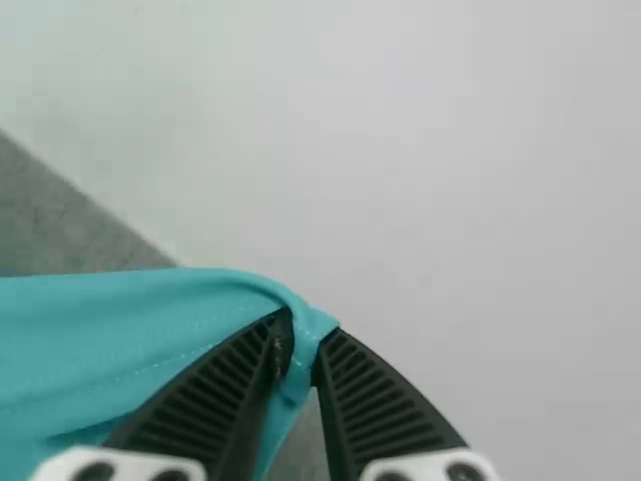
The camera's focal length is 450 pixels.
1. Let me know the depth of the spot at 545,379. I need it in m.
I'd estimate 0.357 m.
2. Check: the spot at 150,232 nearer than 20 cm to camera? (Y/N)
N
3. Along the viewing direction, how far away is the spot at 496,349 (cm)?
Maybe 35.5 cm.
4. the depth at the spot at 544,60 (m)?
Approximately 0.265 m.
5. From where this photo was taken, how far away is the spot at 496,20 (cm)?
Maybe 25.9 cm.
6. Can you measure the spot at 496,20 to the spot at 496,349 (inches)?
approx 9.2 in
